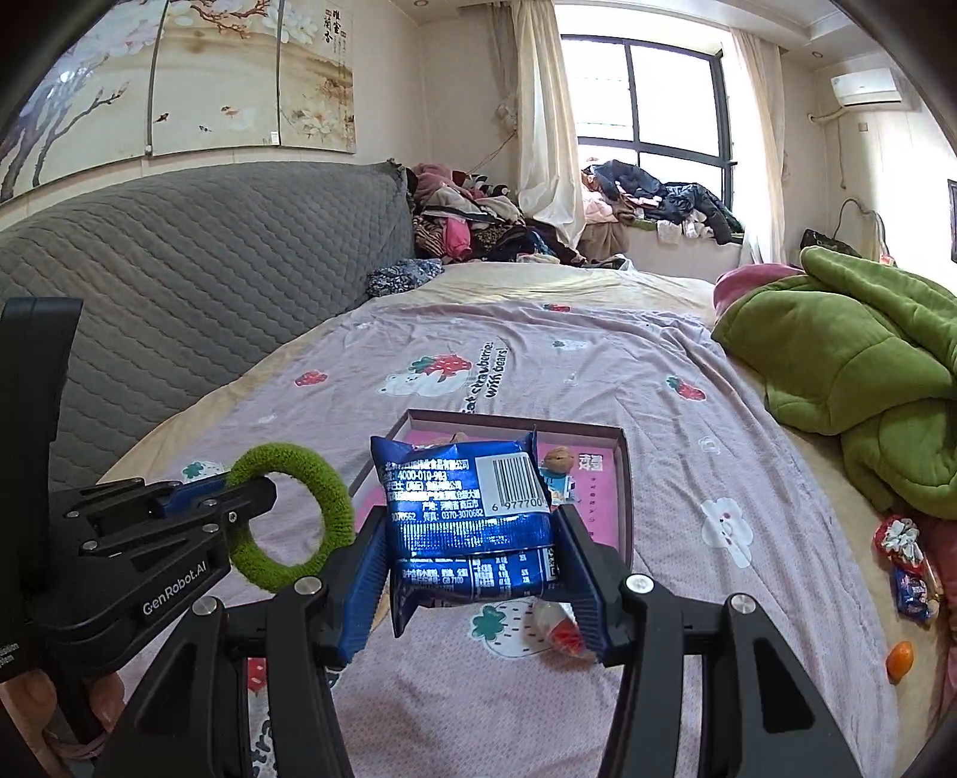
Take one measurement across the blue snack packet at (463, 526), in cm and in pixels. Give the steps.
Real size ≈ 5.0 cm
Edge pixels: (387, 536), (549, 515)
Size in pixels = √((549 - 387)² + (536 - 515)²) = 163 px
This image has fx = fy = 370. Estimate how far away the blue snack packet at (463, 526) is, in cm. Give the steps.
Depth = focal length × real size / size in pixels = 370 × 5.0 / 163 = 11.3 cm
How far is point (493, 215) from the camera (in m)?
1.84
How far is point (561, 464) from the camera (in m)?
0.42
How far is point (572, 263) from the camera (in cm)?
206.4
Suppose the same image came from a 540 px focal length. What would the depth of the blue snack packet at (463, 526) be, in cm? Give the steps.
Depth = focal length × real size / size in pixels = 540 × 5.0 / 163 = 16.6 cm
